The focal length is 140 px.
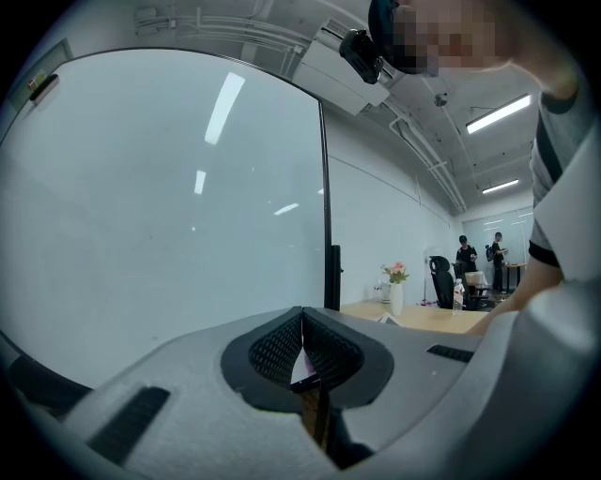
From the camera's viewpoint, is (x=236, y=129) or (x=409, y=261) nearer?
(x=236, y=129)

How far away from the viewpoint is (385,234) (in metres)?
1.490

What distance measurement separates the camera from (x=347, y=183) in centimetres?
134.7

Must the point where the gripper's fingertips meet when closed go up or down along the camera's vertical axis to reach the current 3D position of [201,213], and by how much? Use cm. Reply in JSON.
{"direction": "up", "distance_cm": 9.3}

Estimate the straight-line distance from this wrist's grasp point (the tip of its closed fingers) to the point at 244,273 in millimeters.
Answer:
151

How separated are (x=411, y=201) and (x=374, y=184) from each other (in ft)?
3.232

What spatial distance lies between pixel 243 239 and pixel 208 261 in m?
0.066

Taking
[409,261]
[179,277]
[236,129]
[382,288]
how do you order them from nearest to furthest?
[179,277]
[236,129]
[382,288]
[409,261]

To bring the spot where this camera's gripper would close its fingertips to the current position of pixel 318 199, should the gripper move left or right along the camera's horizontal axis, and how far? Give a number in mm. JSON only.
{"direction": "right", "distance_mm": 36}

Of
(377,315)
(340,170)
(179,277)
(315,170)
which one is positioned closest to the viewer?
(179,277)

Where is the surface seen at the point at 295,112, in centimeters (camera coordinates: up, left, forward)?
(37.8, 1.5, 34.3)

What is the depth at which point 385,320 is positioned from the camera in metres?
0.179

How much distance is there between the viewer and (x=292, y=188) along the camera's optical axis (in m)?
0.297

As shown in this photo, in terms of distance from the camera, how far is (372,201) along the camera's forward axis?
1.467m

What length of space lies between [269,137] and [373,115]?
246.2cm

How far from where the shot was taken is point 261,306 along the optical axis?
23.0cm

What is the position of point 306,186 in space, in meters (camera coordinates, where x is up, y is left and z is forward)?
(0.121, -0.014, 0.319)

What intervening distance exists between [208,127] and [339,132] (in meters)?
1.734

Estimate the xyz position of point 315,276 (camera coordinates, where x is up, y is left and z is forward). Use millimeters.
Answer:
(-82, -33, 298)

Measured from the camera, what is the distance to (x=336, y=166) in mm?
1320

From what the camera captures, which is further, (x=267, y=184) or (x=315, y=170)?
(x=315, y=170)

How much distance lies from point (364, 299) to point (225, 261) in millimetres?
1400

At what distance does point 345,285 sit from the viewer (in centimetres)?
117.7

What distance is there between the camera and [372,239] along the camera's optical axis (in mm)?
1385

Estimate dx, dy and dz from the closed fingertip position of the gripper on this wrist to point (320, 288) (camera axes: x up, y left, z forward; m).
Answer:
(-0.057, -0.036, 0.190)

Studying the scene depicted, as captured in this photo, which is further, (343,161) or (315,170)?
(343,161)

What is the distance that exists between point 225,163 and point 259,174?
67 mm
